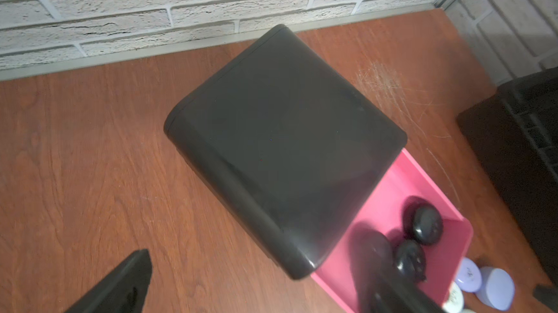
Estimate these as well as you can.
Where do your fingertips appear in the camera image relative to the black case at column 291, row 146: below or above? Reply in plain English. The fingertips appear below the black case at column 291, row 146 in the camera image.
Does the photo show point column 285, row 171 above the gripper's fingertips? Yes.
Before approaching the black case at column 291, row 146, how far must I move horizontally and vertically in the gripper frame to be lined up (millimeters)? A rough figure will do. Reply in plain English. Shift 37 mm to the right and 22 mm down.
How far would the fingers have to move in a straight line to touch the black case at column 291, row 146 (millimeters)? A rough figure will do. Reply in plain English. The black case at column 291, row 146 is 131 mm away.
